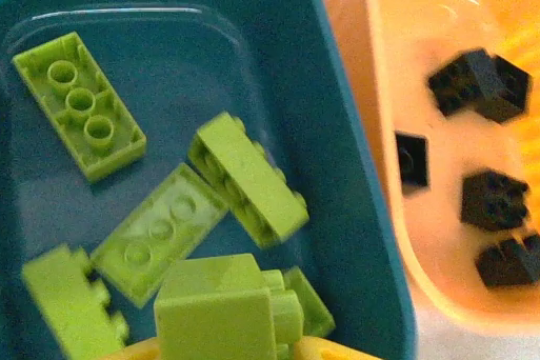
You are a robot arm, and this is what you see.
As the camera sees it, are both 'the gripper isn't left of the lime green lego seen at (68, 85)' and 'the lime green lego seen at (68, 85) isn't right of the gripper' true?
yes

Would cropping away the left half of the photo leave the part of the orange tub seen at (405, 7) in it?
yes

